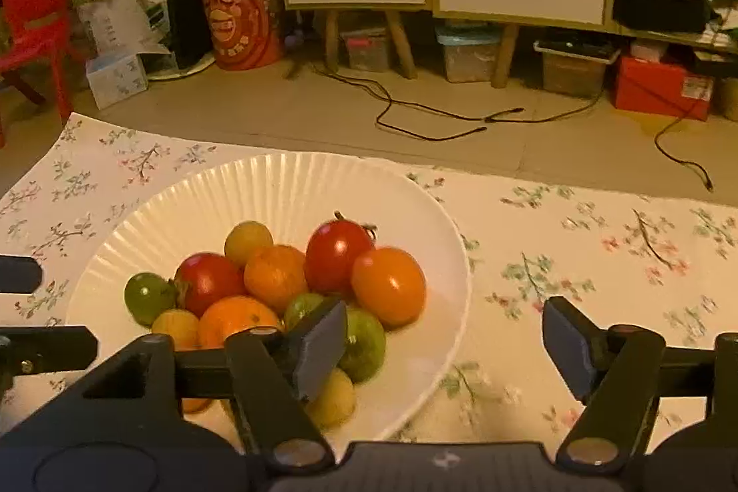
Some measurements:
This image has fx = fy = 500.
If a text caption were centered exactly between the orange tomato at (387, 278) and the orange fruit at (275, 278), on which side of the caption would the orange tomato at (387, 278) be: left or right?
right
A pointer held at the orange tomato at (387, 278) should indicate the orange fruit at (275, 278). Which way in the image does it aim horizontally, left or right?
left
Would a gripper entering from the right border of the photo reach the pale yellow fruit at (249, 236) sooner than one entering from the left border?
no
